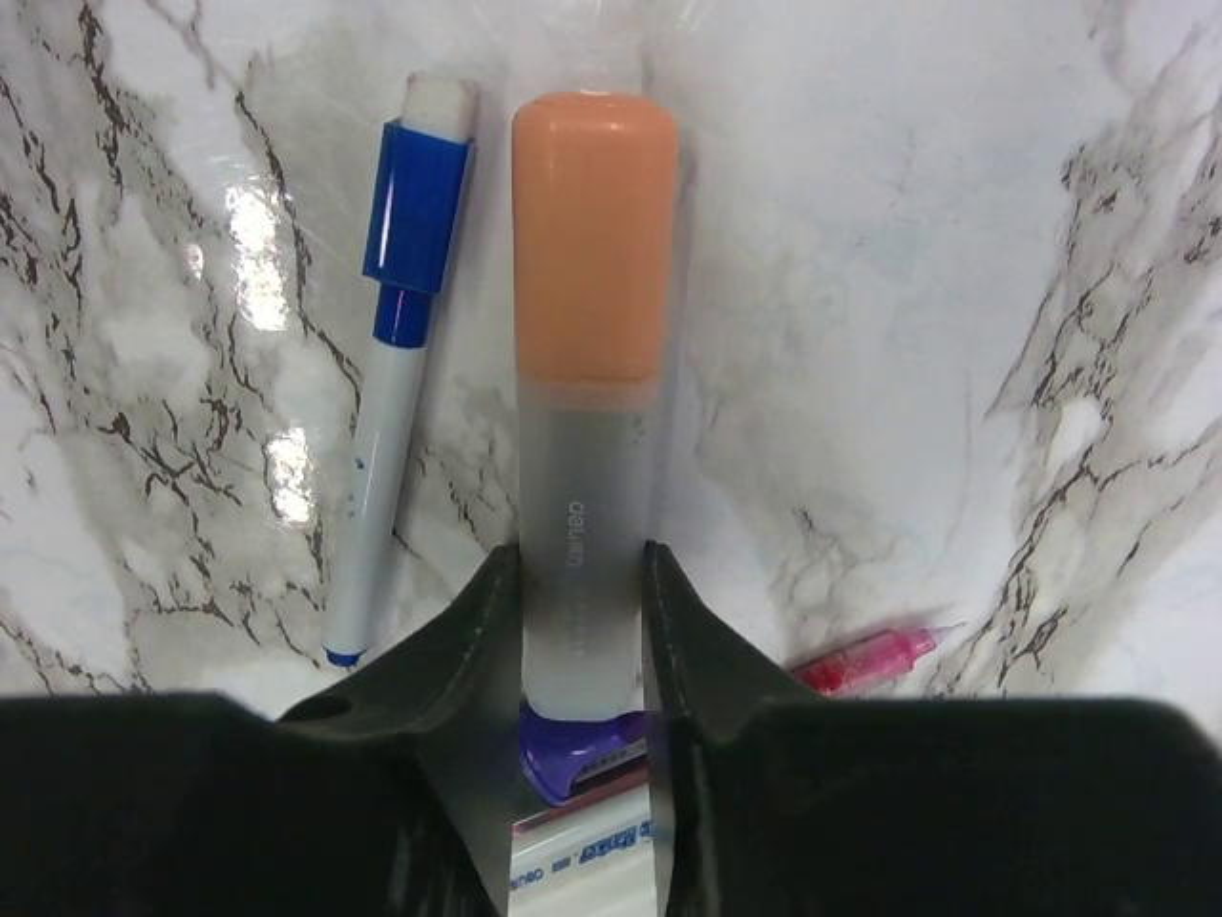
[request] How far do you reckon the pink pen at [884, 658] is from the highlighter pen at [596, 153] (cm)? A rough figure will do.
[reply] approx. 12 centimeters
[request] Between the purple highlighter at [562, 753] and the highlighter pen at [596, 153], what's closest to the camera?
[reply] the highlighter pen
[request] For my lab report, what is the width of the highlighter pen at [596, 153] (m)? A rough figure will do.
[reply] approx. 0.02 meters
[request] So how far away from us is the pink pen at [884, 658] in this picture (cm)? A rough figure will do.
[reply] approx. 16 centimeters
